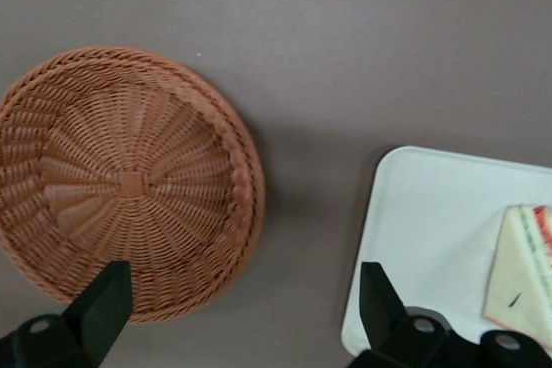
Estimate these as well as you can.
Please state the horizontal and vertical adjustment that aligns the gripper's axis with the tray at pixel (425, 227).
Right by 0.182 m / down by 0.090 m.

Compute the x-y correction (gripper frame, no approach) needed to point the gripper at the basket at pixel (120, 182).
Left by 0.161 m / down by 0.036 m.

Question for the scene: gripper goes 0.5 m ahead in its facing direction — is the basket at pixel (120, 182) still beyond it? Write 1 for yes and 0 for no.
0

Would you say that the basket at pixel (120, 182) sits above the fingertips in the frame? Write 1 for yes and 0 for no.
1.

